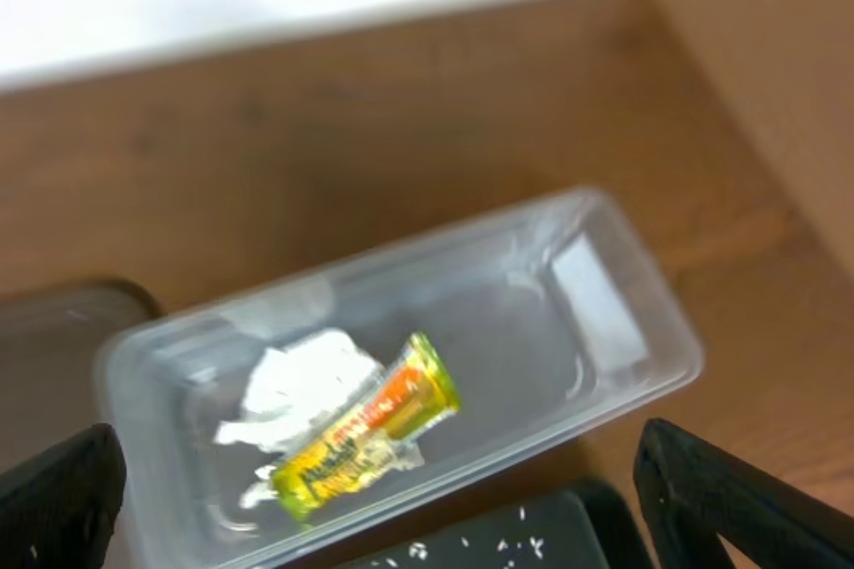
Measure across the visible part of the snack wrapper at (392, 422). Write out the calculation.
Physical span ≈ 13.0 cm
Edges: (296, 517), (446, 370)
Span in pixels = √((446 - 296)² + (517 - 370)²) = 210 px
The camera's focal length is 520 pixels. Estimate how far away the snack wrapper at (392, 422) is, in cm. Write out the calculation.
Distance from the camera = focal length · physical span / span in pixels = 520 · 13.0 / 210 = 32.2 cm
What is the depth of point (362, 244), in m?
0.415
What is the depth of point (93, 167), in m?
0.421
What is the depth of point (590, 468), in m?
0.364
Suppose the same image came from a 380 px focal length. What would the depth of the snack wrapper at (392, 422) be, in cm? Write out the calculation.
Distance from the camera = focal length · physical span / span in pixels = 380 · 13.0 / 210 = 23.5 cm
